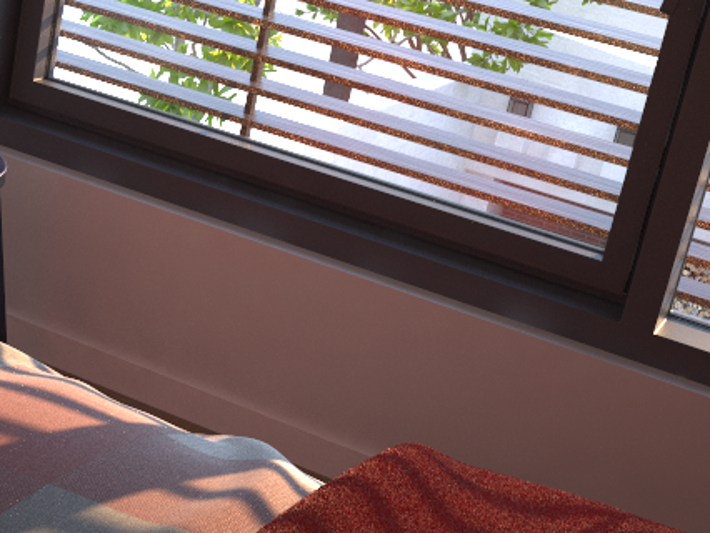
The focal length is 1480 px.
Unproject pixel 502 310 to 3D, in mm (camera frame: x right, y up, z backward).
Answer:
(270, -80, -2757)

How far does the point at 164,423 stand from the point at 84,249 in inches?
45.9

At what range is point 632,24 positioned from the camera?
2.67 metres

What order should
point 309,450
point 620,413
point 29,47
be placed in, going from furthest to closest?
1. point 29,47
2. point 309,450
3. point 620,413

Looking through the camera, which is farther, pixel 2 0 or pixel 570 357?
pixel 2 0

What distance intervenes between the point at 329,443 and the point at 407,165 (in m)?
0.56

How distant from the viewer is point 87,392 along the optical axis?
1936mm

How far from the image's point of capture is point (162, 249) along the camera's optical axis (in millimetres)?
2951

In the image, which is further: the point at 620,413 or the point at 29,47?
the point at 29,47

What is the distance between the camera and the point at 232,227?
9.56ft

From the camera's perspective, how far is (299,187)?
9.66 feet

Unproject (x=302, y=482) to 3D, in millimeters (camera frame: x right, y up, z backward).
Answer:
(-65, -261, -1798)

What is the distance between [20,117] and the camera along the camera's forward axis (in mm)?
3121

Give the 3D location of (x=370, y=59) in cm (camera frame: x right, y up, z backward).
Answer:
(3, 40, -287)

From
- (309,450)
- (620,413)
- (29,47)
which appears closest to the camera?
(620,413)

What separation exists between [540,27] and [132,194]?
34.7 inches

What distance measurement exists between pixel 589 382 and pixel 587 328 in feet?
0.32

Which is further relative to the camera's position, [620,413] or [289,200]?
[289,200]

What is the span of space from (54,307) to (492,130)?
996mm

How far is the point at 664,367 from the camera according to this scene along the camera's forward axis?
2.67m

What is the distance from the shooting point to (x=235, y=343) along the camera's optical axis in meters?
2.94

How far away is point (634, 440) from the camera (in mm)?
2667

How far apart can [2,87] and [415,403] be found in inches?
45.3
